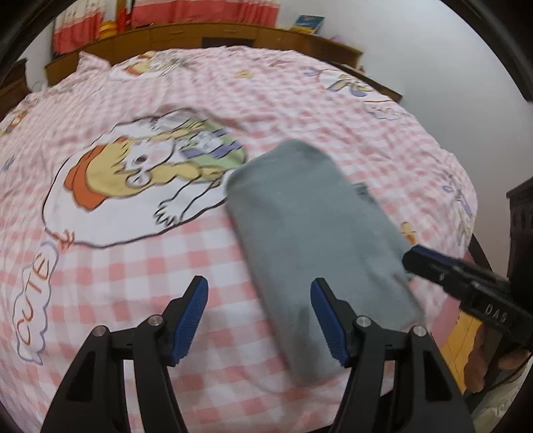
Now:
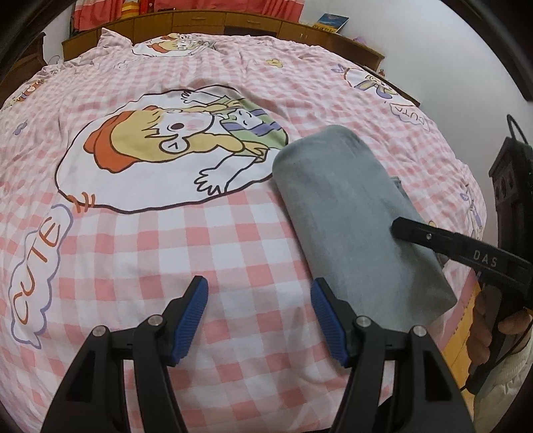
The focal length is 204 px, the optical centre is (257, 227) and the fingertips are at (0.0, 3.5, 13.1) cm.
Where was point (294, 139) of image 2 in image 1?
[254, 156]
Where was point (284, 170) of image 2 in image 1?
[234, 195]
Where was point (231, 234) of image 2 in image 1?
[184, 261]
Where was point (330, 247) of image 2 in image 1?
[273, 269]
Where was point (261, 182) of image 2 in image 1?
[214, 208]
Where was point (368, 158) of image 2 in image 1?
[327, 168]
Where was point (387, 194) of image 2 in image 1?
[348, 204]
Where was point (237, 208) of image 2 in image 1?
[190, 236]
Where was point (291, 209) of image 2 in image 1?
[243, 231]
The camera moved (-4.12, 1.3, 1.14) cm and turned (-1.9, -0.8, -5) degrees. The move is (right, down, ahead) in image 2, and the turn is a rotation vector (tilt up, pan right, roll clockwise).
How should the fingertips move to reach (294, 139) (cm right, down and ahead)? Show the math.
In image 1: (254, 156)
Lens distortion: small
Corrected for the turn = (254, 156) rotated by (1.9, 0.8, 5) degrees = (263, 148)
Parallax in x = 263 − 294 = -31 px
Pixels from centre = 263 − 257 = 6 px
Depth = (focal length × move right − pixels from centre × move ahead) ÷ parallax = (204 × (-4.12) − 6 × 1.14) ÷ (-31) = (-840.48 − 6.84) ÷ (-31) = -847.32 ÷ (-31) = 27.3 cm
Right of the camera ≈ 5.3 cm
Down from the camera ≈ -12.7 cm
Offset = (right, down, depth) − fingertips = (5.3, -12.7, 27.3) − (0.0, 3.5, 13.1) = (5.3, -16.2, 14.2) cm
Would closing now pinch that exact spot? no
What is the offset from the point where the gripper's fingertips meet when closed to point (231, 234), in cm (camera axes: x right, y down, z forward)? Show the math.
In image 1: (184, 261)
Lens distortion: too large to triangulate
Depth by eye ≈ 15.1 cm
Right of the camera = (x − centre x) × depth ÷ focal length = (231 − 257) × 15.1 ÷ 204 = -1.9 cm
Down from the camera = (y − centre y) × depth ÷ focal length = (234 − 227) × 15.1 ÷ 204 = 0.5 cm
Offset = (right, down, depth) − fingertips = (-1.9, 0.5, 15.1) − (0.0, 3.5, 13.1) = (-1.9, -3.0, 2.0) cm
Would closing now pinch that exact spot? no
